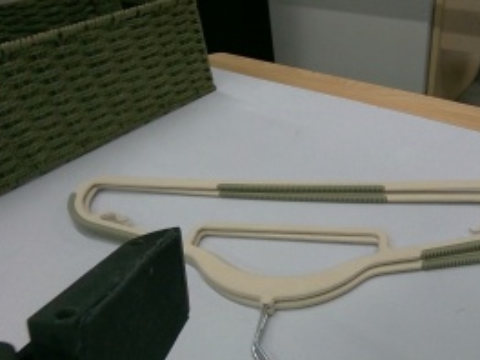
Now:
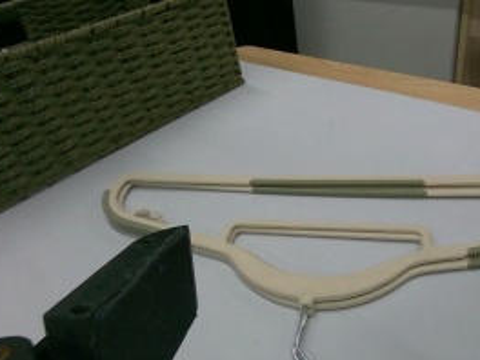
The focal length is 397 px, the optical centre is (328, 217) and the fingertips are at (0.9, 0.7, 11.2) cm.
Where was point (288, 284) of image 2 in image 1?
[250, 285]
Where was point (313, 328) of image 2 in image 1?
[273, 326]
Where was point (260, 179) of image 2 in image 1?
[228, 183]
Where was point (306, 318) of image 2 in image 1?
[266, 317]
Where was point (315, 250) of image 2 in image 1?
[278, 252]
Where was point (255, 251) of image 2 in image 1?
[219, 253]
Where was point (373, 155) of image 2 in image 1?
[338, 162]
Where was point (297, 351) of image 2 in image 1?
[256, 348]
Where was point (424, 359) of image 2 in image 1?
[378, 353]
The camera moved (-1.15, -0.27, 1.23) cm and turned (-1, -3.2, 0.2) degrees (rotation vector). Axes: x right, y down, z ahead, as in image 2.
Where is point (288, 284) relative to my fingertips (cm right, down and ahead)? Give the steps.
Match in image 1: (250, 285)
Lens distortion: small
Without the rotation = (250, 285) rotated by (1, 3.2, -0.2) degrees = (273, 278)
Disparity in x = 273 − 288 = -15 px
Pixels from centre = 273 − 328 = -55 px
Depth = (focal length × move right − pixels from centre × move ahead) / disparity = (397 × (-1.15) − (-55) × 1.23) / (-15) = (-456.55 − (-67.65)) / (-15) = -388.9 / (-15) = 25.9 cm
Right of the camera = (x − centre x) × depth / focal length = (288 − 328) × 25.9 / 397 = -2.6 cm
Down from the camera = (y − centre y) × depth / focal length = (284 − 217) × 25.9 / 397 = 4.4 cm
From the fingertips = (right, down, depth) − fingertips = (-2.6, 4.4, 25.9) − (0.9, 0.7, 11.2) = (-3.5, 3.7, 14.7) cm
Would the fingertips close on that exact spot? no
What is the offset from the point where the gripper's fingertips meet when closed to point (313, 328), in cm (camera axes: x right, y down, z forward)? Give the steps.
Match in image 1: (273, 326)
Lens distortion: small
Without the rotation = (273, 326) rotated by (1, 3.2, -0.2) degrees = (296, 318)
Disparity in x = 296 − 313 = -17 px
Pixels from centre = 296 − 328 = -32 px
Depth = (focal length × move right − pixels from centre × move ahead) / disparity = (397 × (-1.15) − (-32) × 1.23) / (-17) = (-456.55 − (-39.36)) / (-17) = -417.19 / (-17) = 24.5 cm
Right of the camera = (x − centre x) × depth / focal length = (313 − 328) × 24.5 / 397 = -0.9 cm
Down from the camera = (y − centre y) × depth / focal length = (328 − 217) × 24.5 / 397 = 6.9 cm
From the fingertips = (right, down, depth) − fingertips = (-0.9, 6.9, 24.5) − (0.9, 0.7, 11.2) = (-1.8, 6.2, 13.3) cm
Would the fingertips close on that exact spot? no
